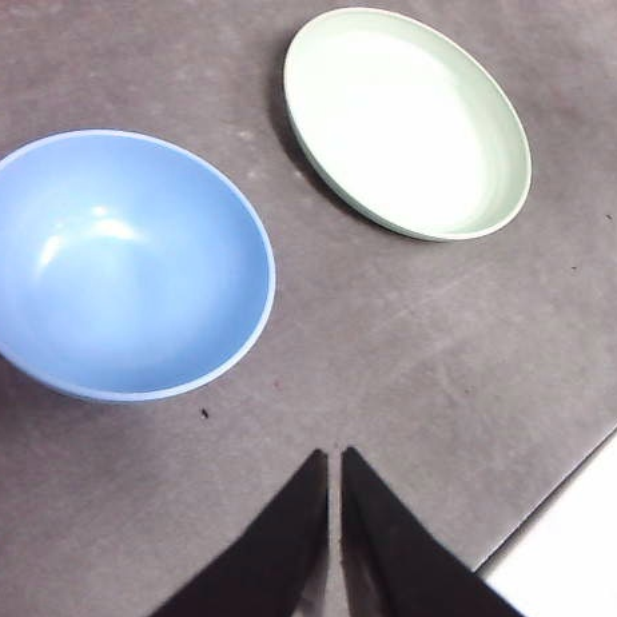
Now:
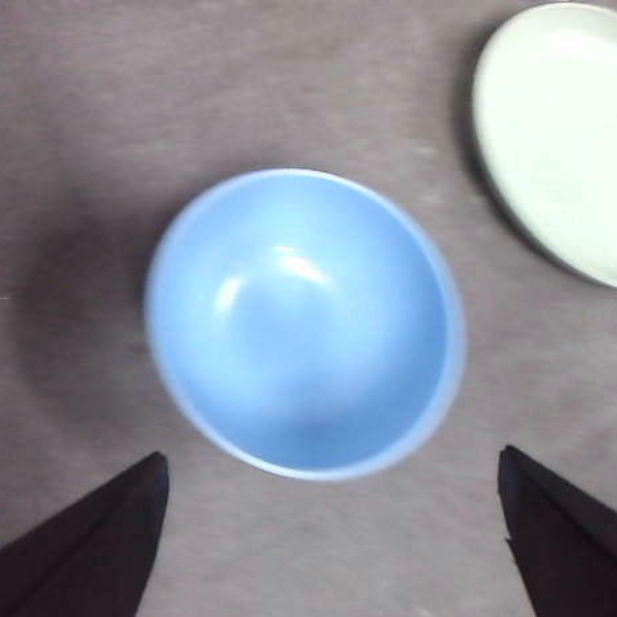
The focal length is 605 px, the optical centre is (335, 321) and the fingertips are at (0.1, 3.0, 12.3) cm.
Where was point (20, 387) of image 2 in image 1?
out of view
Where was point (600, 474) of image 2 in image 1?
[427, 399]
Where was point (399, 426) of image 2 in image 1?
[225, 355]
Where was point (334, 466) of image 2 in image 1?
[159, 389]
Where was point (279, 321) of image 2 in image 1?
[99, 279]
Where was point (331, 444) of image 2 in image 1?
[160, 378]
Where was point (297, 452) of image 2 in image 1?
[122, 383]
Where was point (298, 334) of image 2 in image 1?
[119, 290]
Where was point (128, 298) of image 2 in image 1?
out of view
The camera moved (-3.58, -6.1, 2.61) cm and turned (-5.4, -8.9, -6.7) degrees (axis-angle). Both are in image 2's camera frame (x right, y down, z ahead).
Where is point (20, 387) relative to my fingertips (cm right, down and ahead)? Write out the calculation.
Same point in image 1: out of view, so can't triangulate
Depth by eye ≈ 27.2 cm
Right of the camera = (x - centre x) × depth / focal length = (20 - 335) × 27.2 / 605 = -14.2 cm
Down from the camera = (y - centre y) × depth / focal length = (387 - 321) × 27.2 / 605 = 3.0 cm
From the fingertips = (right, down, depth) - fingertips = (-14.2, 3.0, 27.2) - (0.1, 3.0, 12.3) = (-14.3, 0.0, 14.9) cm
Between the fingers? no
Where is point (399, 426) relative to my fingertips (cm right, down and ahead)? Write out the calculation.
Same point in image 1: (225, 355)
Lens distortion: small
With the camera's turn undone = (225, 355) rotated by (5.4, 8.9, 6.7) degrees = (320, 290)
Shift in y = 290 - 426 = -136 px
Pixels from centre = 290 - 321 = -31 px
Depth = (focal length × move down - pixels from centre × move ahead) / shift = (605 × (-6.1) - (-31) × 2.61) / (-136) = (-3690.5 - (-80.91)) / (-136) = -3609.59 / (-136) = 26.5 cm
Right of the camera = (x - centre x) × depth / focal length = (399 - 335) × 26.5 / 605 = 2.8 cm
Down from the camera = (y - centre y) × depth / focal length = (426 - 321) × 26.5 / 605 = 4.6 cm
From the fingertips = (right, down, depth) - fingertips = (2.8, 4.6, 26.5) - (0.1, 3.0, 12.3) = (2.7, 1.6, 14.2) cm
Between the fingers? no
